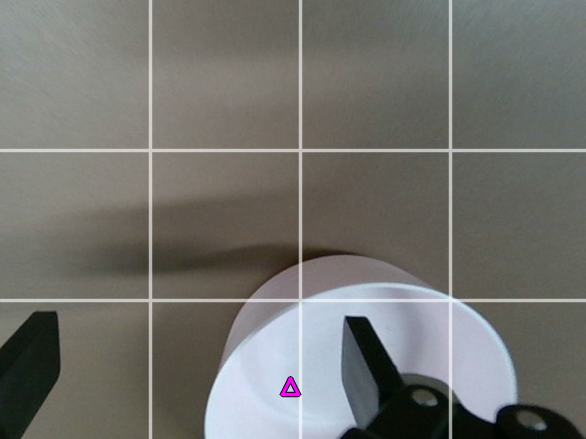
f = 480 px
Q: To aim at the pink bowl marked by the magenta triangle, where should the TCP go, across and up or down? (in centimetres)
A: 3.8 right, 5.0 down
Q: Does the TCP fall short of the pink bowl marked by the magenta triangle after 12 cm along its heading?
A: no
